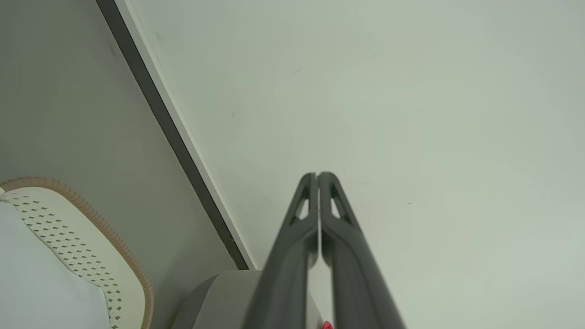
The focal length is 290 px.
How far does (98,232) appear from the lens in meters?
0.410

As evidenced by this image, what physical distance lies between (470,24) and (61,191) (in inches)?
27.84

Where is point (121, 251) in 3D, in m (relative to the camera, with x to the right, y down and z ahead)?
(-0.248, 0.127, 0.430)

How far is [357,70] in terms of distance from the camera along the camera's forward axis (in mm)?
597

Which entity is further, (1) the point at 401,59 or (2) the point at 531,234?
(2) the point at 531,234

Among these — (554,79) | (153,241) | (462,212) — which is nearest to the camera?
(554,79)

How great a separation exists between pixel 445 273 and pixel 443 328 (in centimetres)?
35.8

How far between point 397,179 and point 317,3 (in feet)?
1.519

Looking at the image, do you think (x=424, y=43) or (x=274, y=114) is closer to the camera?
(x=424, y=43)

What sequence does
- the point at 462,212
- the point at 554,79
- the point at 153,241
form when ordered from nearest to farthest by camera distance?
the point at 554,79 → the point at 153,241 → the point at 462,212

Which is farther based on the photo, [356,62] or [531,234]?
[531,234]

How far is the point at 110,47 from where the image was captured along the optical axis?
0.622 m

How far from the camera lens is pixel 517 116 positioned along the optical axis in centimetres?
59.3

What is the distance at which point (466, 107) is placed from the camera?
1.979 ft

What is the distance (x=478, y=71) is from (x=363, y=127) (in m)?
0.265

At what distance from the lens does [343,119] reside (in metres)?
0.666

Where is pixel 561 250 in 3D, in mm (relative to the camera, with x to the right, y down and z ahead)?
(815, 263, 790)

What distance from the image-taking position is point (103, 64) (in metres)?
0.604

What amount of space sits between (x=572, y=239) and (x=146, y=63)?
1235 mm

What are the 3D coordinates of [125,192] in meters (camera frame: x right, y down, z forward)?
(-0.355, 0.059, 0.631)

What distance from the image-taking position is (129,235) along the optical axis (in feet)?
2.063

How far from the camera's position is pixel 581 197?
0.677 m

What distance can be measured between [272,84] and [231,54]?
106 millimetres
